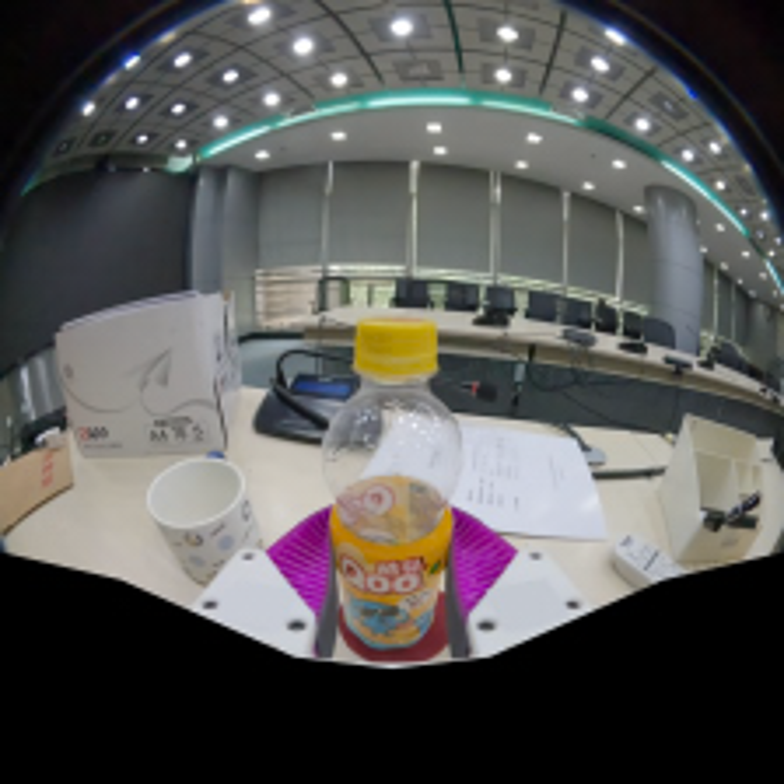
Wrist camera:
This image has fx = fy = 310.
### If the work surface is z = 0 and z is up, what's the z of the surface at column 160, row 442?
approximately 2.5 centimetres

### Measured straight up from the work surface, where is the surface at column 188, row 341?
approximately 16.6 centimetres

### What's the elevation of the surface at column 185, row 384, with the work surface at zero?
approximately 11.0 centimetres

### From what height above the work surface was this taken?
approximately 23.0 centimetres

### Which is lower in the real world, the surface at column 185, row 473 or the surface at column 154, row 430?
the surface at column 154, row 430

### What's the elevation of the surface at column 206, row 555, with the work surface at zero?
approximately 5.0 centimetres

